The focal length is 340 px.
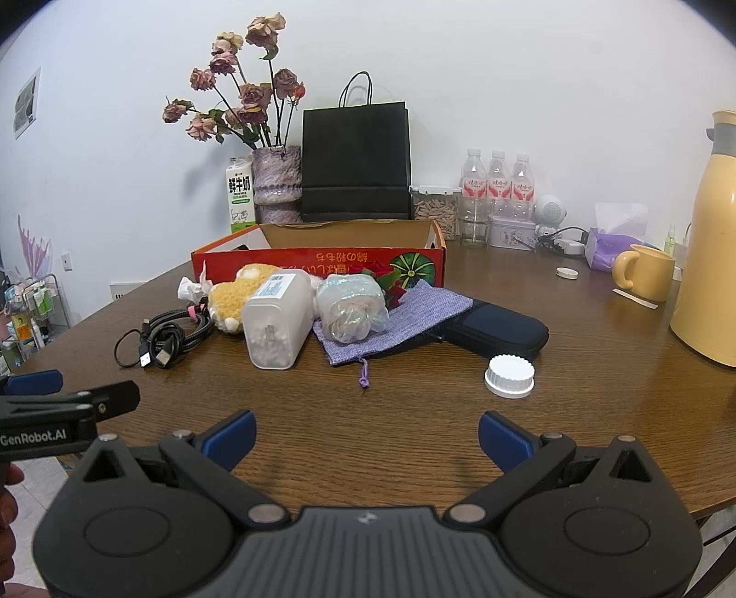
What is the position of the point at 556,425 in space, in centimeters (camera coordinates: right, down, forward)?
(13.4, 6.7, 21.1)

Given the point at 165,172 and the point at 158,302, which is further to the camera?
the point at 165,172

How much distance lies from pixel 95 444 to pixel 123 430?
191 millimetres

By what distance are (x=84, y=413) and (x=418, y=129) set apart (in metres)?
0.879

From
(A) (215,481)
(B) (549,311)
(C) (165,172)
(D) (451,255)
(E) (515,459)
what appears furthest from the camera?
(C) (165,172)

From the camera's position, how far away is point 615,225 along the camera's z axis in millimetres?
553

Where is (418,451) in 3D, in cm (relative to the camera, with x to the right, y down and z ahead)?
(3.1, 7.4, 20.2)

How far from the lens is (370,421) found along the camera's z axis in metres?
0.230

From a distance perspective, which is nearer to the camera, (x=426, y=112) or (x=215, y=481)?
(x=215, y=481)

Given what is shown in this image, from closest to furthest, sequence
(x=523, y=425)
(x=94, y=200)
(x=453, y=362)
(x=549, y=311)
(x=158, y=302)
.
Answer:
(x=523, y=425) < (x=453, y=362) < (x=549, y=311) < (x=158, y=302) < (x=94, y=200)

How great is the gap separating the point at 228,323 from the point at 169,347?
0.216 feet

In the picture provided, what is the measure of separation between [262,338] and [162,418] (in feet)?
0.354

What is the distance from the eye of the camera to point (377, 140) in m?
0.686

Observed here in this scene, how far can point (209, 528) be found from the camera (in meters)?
0.047

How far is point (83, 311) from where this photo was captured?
1293 millimetres

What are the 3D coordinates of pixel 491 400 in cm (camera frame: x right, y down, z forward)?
(9.3, 5.2, 24.2)

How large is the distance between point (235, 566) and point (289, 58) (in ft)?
3.460

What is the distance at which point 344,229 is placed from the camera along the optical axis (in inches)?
23.50

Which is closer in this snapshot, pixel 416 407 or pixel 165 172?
pixel 416 407

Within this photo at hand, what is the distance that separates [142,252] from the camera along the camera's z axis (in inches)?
42.12

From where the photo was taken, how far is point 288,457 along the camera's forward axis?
0.652ft

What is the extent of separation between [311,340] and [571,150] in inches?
32.57

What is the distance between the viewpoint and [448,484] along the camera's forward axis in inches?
6.98
